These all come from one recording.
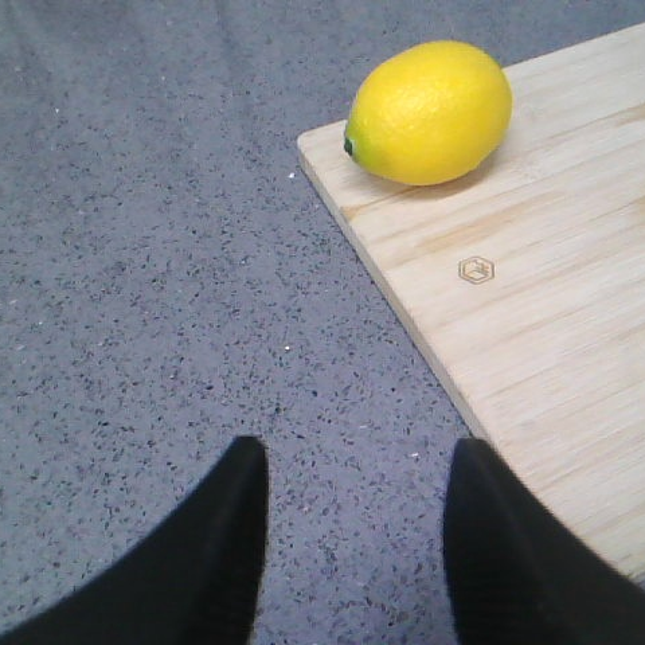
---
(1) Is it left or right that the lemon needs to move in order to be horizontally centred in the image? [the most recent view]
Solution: left
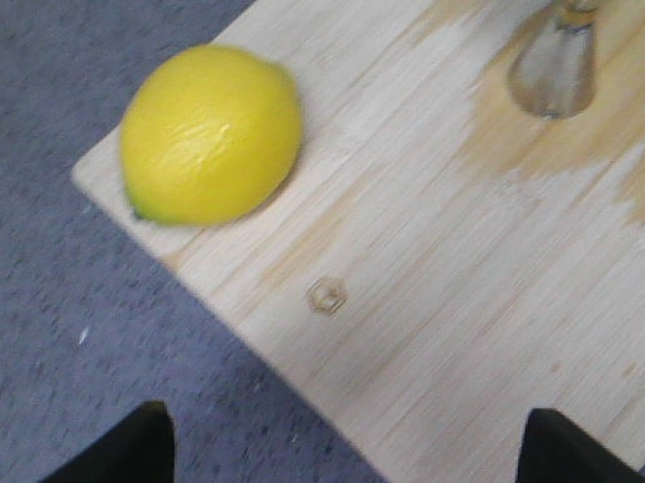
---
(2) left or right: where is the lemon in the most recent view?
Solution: left
